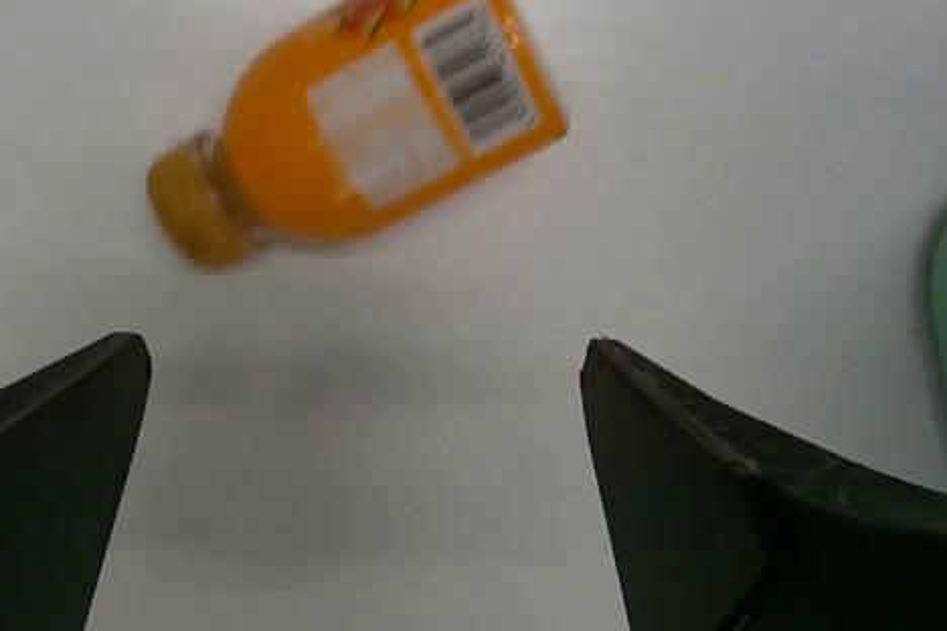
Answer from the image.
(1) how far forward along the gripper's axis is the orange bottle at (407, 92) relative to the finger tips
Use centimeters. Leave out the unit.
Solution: 7.9
